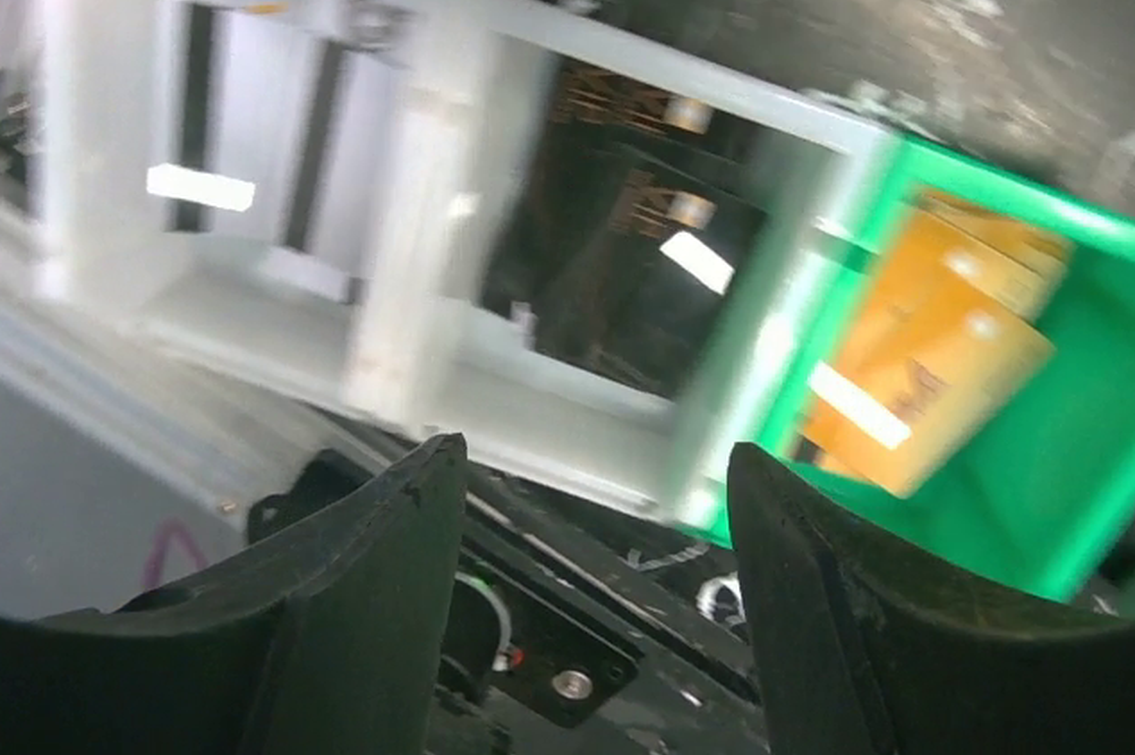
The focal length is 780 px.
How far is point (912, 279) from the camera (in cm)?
28.3
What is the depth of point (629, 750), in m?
0.436
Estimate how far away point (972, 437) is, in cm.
31.4
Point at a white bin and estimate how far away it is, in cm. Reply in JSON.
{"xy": [324, 321], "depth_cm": 32.7}
